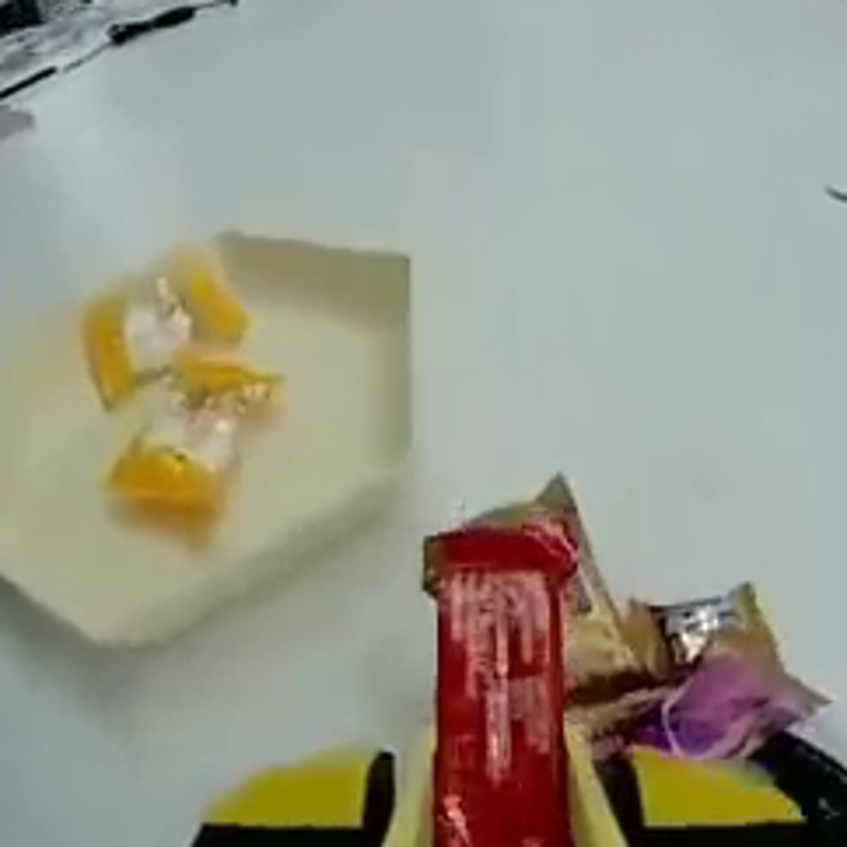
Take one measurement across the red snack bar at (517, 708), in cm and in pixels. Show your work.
Real size: about 2.4 cm
Endpoints: (435, 708), (565, 708)
Size in pixels = 565 - 435 = 130 px
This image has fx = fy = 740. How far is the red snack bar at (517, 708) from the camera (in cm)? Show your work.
Distance from the camera = focal length * real size / size in pixels = 740 * 2.4 / 130 = 13.7 cm
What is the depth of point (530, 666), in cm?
13.8
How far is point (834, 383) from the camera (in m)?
0.284
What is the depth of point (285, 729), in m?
0.199
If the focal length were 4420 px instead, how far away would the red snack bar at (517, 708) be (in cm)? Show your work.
Distance from the camera = focal length * real size / size in pixels = 4420 * 2.4 / 130 = 81.6 cm
